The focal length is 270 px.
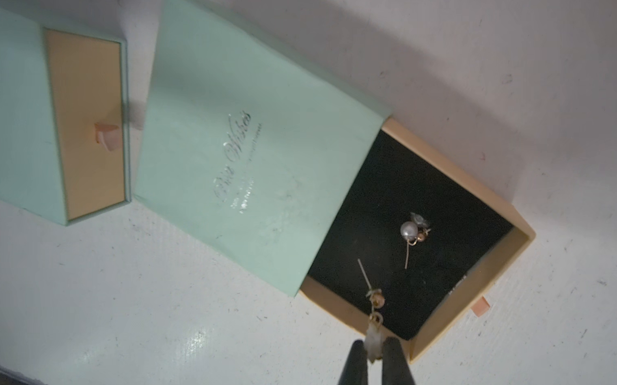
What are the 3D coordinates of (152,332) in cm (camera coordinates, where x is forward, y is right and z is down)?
(22.9, -11.7, 10.1)

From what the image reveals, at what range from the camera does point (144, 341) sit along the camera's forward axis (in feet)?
0.774

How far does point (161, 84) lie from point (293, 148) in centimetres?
6.0

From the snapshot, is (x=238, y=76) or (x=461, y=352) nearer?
(x=238, y=76)

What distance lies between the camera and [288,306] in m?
0.181

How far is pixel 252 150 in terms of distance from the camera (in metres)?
0.117

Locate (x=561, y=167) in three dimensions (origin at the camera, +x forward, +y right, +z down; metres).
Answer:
(0.108, 0.115, -0.011)

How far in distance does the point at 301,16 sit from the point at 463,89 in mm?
79

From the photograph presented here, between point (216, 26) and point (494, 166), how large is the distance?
0.424 feet

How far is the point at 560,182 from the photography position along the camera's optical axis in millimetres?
111

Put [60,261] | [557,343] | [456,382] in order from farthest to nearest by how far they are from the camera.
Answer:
[60,261] > [456,382] > [557,343]

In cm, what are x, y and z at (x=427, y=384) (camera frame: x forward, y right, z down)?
(16.7, 7.7, 11.6)

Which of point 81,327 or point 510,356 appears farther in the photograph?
point 81,327

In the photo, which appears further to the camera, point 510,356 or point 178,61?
point 510,356

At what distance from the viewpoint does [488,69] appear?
0.352ft

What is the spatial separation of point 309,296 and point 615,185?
14.9 cm

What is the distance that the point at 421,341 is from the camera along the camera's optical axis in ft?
0.446

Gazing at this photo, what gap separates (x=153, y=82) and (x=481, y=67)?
13.8cm

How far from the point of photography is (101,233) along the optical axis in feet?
0.688

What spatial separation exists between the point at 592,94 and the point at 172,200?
190 millimetres

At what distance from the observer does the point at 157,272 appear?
20.6 cm

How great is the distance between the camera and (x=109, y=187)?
178 mm

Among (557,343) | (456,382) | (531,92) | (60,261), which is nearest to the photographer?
(531,92)
